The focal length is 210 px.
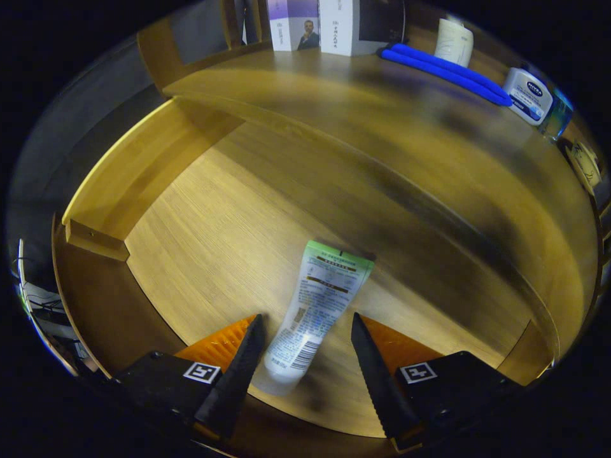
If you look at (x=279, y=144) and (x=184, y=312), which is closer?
(x=184, y=312)

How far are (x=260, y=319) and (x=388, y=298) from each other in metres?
0.10

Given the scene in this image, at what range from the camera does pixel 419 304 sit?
5.64 inches

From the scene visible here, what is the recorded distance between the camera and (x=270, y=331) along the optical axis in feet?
0.48

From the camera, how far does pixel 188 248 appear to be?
0.18 meters

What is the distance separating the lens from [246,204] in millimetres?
192

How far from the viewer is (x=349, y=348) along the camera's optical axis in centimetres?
13.6

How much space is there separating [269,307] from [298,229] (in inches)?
3.08

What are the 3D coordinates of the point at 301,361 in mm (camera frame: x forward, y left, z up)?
(122, 4, -110)

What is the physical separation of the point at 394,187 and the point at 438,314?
0.485 feet

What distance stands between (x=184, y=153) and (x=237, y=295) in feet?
0.62

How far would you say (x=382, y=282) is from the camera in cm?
15.4

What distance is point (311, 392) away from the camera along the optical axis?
121 mm

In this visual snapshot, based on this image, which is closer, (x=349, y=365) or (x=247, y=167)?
(x=349, y=365)

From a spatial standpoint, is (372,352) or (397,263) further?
(397,263)

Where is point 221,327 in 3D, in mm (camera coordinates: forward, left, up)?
(149, 73, -95)

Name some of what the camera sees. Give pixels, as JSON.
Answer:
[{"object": "countertop", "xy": [345, 108]}, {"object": "dark label", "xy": [528, 95]}, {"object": "blue folded strip", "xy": [441, 70]}, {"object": "wooden drawer", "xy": [135, 165]}]

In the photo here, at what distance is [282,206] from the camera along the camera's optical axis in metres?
0.19
